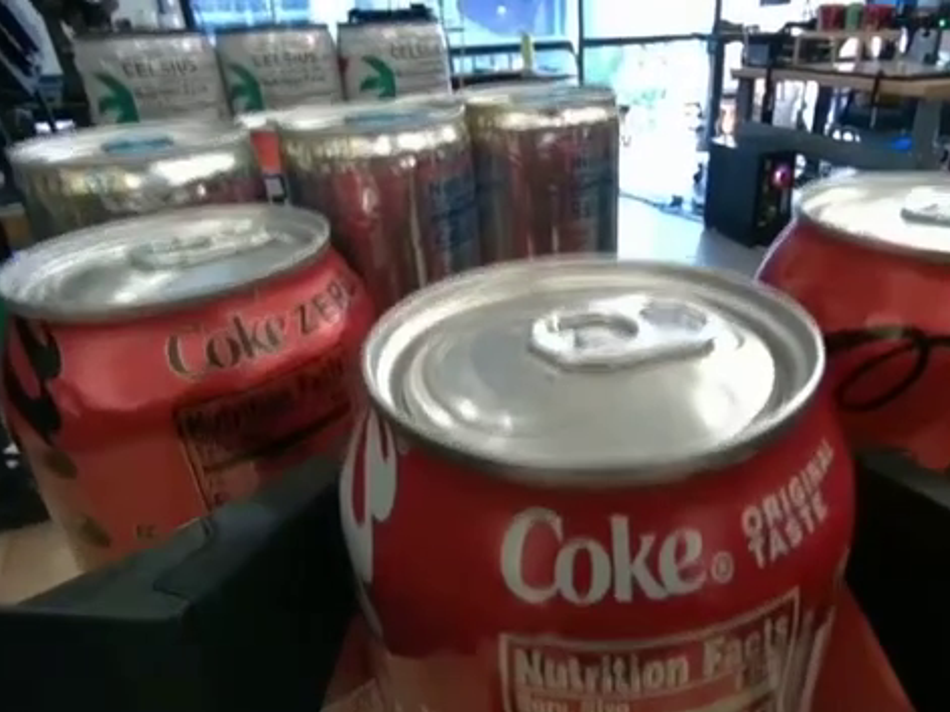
[request] Looking across the image horizontally, which side of the canned beverage at (376, 158) are the gripper fingers on?
Options: left | right
[reply] right
[request] With a forward move of 4.2 centimeters, do the fingertips end up beyond where they'd be level with the canned beverage at (376, 158)?
Options: No | Yes
[reply] No
